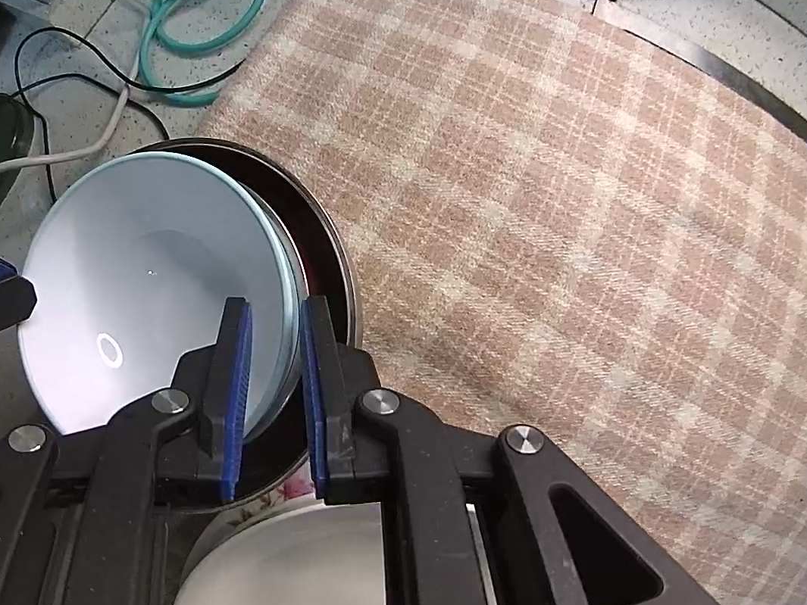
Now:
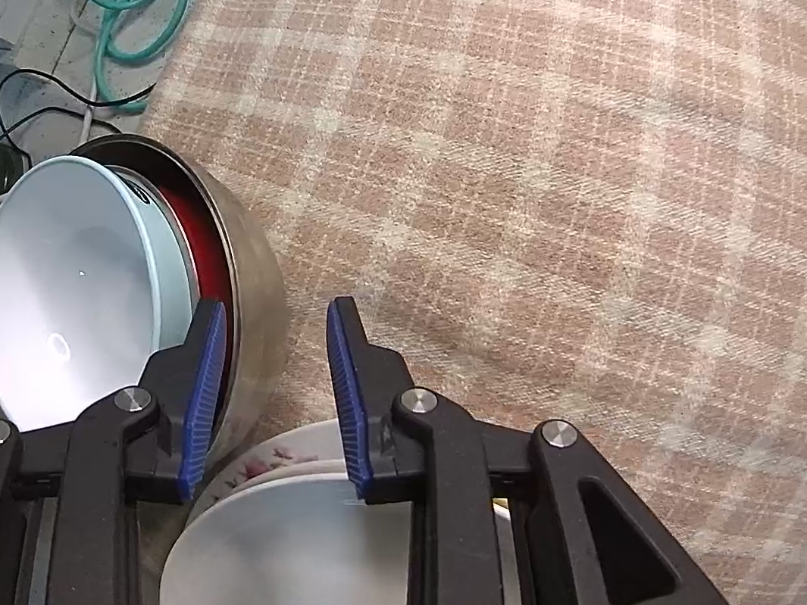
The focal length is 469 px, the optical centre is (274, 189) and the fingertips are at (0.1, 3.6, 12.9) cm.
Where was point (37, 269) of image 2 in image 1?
[98, 260]
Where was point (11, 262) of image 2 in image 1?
[70, 248]
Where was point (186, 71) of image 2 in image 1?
[261, 81]
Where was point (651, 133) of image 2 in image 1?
[672, 241]
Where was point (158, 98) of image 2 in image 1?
[227, 102]
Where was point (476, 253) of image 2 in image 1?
[520, 315]
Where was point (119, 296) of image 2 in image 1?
[184, 305]
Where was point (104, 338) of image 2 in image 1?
[159, 348]
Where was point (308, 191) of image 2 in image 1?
[375, 231]
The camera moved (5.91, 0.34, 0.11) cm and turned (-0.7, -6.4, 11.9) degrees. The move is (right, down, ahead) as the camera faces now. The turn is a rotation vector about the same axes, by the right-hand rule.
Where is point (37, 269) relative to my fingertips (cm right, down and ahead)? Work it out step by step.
In image 1: (98, 260)
Lens distortion: too large to triangulate
Depth ≈ 17.9 cm
Right of the camera ≈ -10.1 cm
Down from the camera ≈ 3.4 cm
Offset = (right, down, depth) - fingertips = (-10.1, 3.4, 17.9) - (0.1, 3.6, 12.9) = (-10.2, -0.2, 5.0) cm
Would closing now pinch that exact spot? no
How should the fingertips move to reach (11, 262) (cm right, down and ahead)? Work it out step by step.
In image 1: (70, 248)
Lens distortion: too large to triangulate
Depth ≈ 17.6 cm
Right of the camera ≈ -11.2 cm
Down from the camera ≈ 3.1 cm
Offset = (right, down, depth) - fingertips = (-11.2, 3.1, 17.6) - (0.1, 3.6, 12.9) = (-11.3, -0.5, 4.7) cm
Would closing now pinch that exact spot? no
